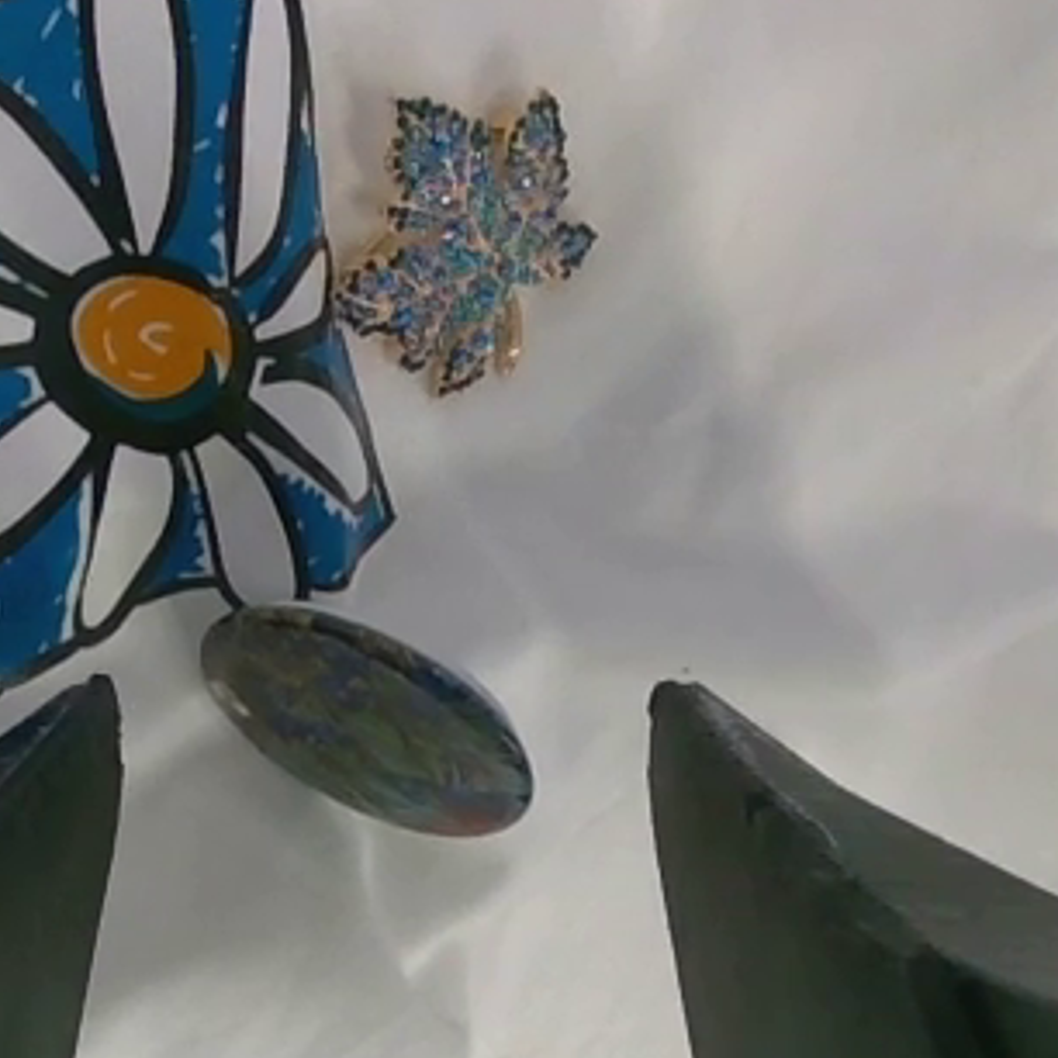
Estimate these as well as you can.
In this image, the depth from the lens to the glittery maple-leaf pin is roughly 17 cm.
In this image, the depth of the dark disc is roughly 16 cm.
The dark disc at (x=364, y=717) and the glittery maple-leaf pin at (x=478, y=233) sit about 6 cm from each other.
